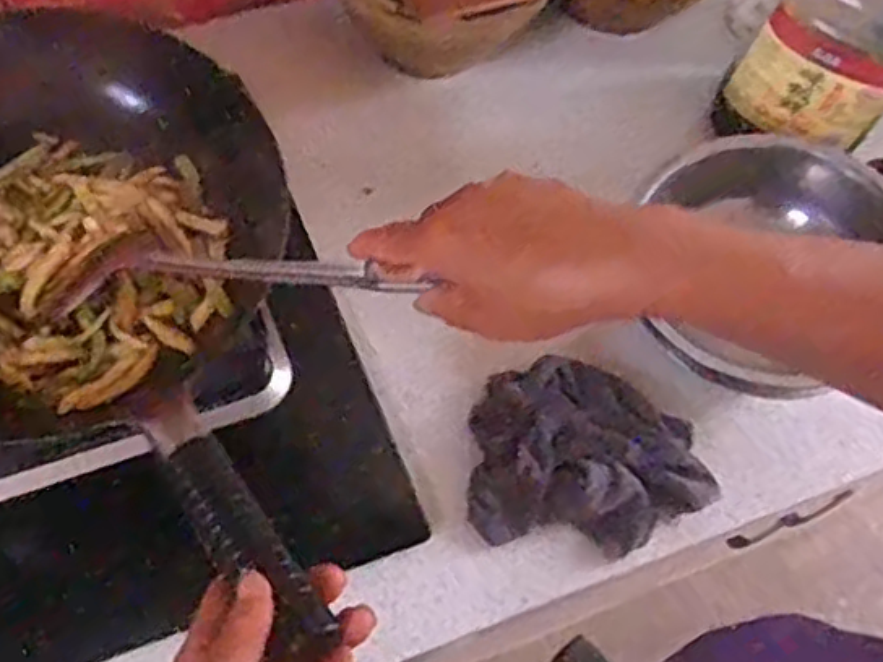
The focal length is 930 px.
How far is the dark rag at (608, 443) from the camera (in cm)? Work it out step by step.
Edge pixels: (467, 486), (719, 486)
True span ≈ 17.6 cm
Span in pixels = 719 - 467 = 252 px
Depth = focal length × true span / span in pixels = 930 × 17.6 / 252 = 65.0 cm
